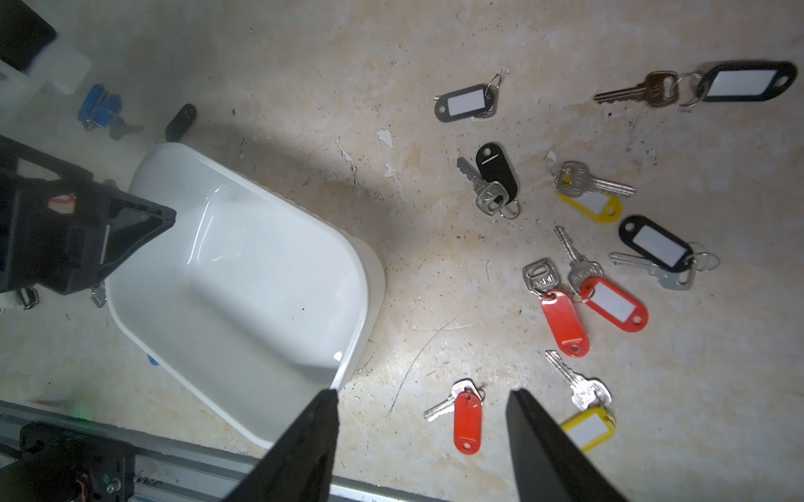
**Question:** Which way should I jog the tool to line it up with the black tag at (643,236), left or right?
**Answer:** Right.

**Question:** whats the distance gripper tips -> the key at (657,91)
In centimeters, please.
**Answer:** Something like 25.4 centimeters.

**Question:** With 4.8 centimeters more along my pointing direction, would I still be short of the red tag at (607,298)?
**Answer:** Yes.

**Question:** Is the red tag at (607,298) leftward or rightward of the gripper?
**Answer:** Right!

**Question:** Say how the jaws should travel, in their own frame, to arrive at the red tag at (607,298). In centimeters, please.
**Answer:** It's 14.0 centimeters to the right, 3.7 centimeters down and 10.7 centimeters forward.

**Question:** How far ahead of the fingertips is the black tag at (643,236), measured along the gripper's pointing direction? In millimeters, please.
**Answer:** 121 millimeters in the pointing direction.

